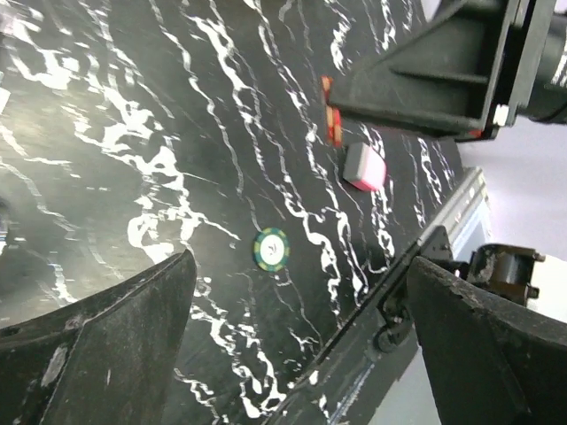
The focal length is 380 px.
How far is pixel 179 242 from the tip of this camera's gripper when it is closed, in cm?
16.5

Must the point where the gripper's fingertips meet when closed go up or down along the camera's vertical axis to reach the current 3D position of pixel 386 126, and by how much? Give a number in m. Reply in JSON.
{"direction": "up", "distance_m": 0.069}

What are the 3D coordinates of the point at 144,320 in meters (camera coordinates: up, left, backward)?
(-0.029, 0.037, -0.104)

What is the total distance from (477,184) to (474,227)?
79 mm

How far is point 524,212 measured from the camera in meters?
0.673

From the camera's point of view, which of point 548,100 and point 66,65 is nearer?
point 548,100

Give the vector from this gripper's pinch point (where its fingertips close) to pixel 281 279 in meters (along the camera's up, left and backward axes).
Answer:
(-0.043, 0.007, -0.210)

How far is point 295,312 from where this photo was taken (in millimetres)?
370

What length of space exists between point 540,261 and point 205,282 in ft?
1.185

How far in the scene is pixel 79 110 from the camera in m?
0.248

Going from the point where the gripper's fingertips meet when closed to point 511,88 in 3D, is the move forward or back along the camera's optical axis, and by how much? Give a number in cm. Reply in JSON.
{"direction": "forward", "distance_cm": 4.0}

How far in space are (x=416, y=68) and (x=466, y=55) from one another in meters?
0.027

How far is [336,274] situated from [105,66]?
285 millimetres

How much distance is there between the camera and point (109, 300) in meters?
0.097

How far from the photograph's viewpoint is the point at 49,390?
0.066 m

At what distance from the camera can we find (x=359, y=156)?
16.54 inches

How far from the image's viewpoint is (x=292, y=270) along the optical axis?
369mm

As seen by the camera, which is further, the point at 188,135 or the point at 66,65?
the point at 188,135

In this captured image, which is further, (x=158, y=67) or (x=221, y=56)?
(x=221, y=56)

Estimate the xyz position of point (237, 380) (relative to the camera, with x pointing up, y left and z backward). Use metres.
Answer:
(-0.142, 0.038, -0.323)

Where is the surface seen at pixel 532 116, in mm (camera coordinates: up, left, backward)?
(59, -154, -227)

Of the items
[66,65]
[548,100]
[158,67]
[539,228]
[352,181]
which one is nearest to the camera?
[548,100]

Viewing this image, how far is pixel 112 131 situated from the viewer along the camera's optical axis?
0.261 metres

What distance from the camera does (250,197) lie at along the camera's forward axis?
33.8 centimetres

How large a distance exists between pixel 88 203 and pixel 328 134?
248mm

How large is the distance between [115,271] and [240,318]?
11.3cm

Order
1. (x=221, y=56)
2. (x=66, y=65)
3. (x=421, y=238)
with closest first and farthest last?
(x=66, y=65) < (x=221, y=56) < (x=421, y=238)
